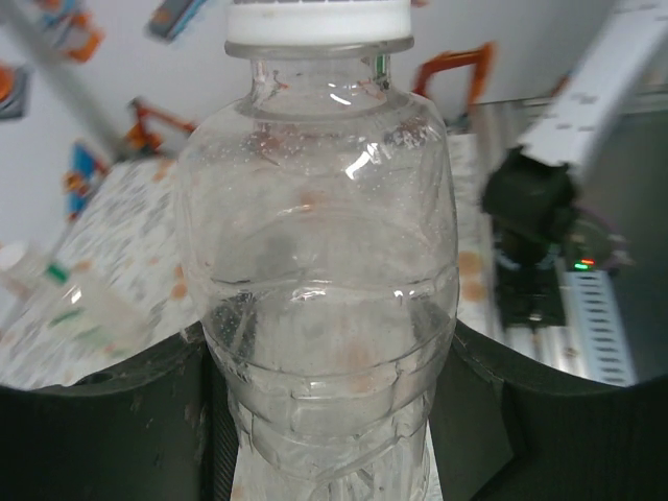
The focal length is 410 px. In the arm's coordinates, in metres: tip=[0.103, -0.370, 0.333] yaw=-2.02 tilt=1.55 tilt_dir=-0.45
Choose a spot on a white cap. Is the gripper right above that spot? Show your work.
White cap: pixel (265, 23)
Where the gripper would land: (416, 473)
Offset right in the image ≈ 0.011 m, ignoring height (the point only appears left of the landing spot because of the viewpoint)
Offset up in the image ≈ 0.001 m
Image right, in the arm's axes = (cos(yaw), sin(yaw)) = (cos(-2.02), sin(-2.02)) = (-0.434, -0.901)
Image up, in the arm's axes = (-sin(yaw), cos(yaw)) = (0.901, -0.434)
Move = offset right * image right + offset up * image up = 0.011 * (-0.434, -0.901) + 0.001 * (0.901, -0.434) = (-0.004, -0.010) m
New position = tip + move = (0.103, -0.370) + (-0.004, -0.010) = (0.099, -0.380) m
Length of the move = sqrt((-0.004)^2 + (-0.010)^2) = 0.011 m
Lined up (within 0.02 m)? 0.011 < 0.02, so yes
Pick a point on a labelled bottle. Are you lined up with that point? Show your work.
Labelled bottle: pixel (77, 307)
Where the gripper would land: (416, 473)
Offset right in the image ≈ -0.347 m
Offset up in the image ≈ 0.157 m
Image right, in the arm's axes = (cos(yaw), sin(yaw)) = (cos(-2.02), sin(-2.02)) = (-0.434, -0.901)
Image up, in the arm's axes = (-sin(yaw), cos(yaw)) = (0.901, -0.434)
Move = offset right * image right + offset up * image up = -0.347 * (-0.434, -0.901) + 0.157 * (0.901, -0.434) = (0.292, 0.245) m
New position = tip + move = (0.103, -0.370) + (0.292, 0.245) = (0.395, -0.125) m
Length of the move = sqrt(0.292^2 + 0.245^2) = 0.381 m
Lined up (within 0.02 m)? 0.381 >= 0.02, so no
